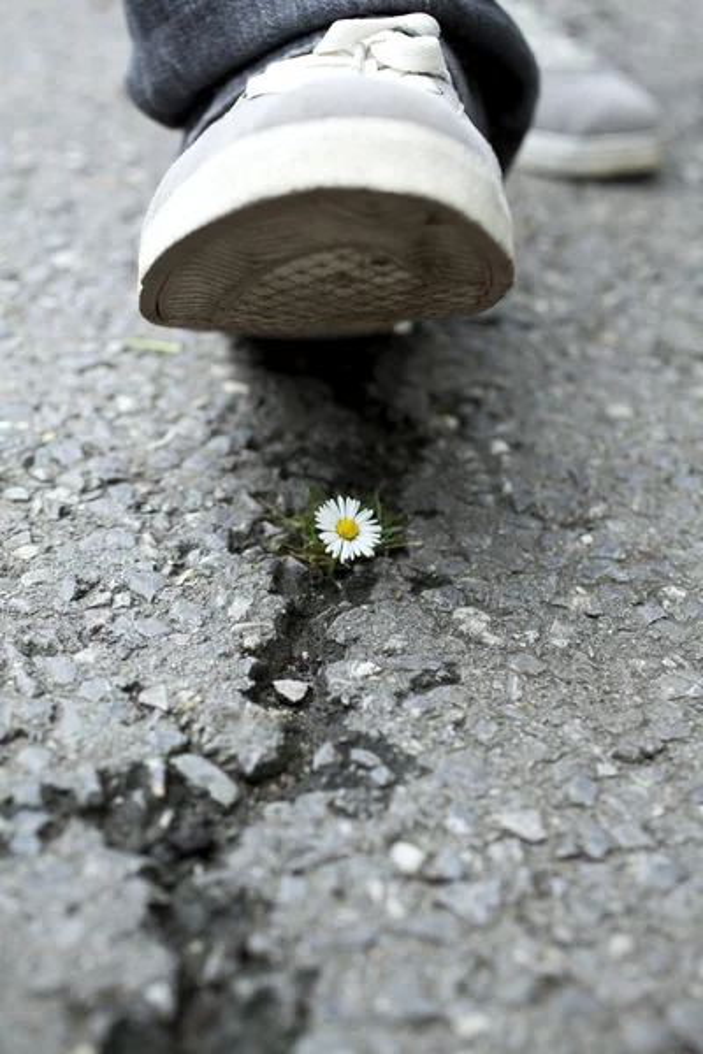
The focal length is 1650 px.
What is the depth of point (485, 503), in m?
0.516
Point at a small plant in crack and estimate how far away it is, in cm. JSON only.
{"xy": [336, 531], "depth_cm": 48.5}
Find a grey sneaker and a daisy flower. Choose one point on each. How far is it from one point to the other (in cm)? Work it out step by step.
Grey sneaker: pixel (333, 197), depth ≈ 40.5 cm
Daisy flower: pixel (347, 529), depth ≈ 48.5 cm
Offset across the image ≈ 8.2 cm
Depth offset = 48.5 − 40.5 = 8.0 cm
Total distance = √(offset across the image² + depth offset²) = √(8.2² + 8.0²) = 11.5 cm
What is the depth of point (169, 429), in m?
0.532
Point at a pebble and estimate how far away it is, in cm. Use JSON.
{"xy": [206, 777], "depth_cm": 41.7}
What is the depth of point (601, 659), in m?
0.462
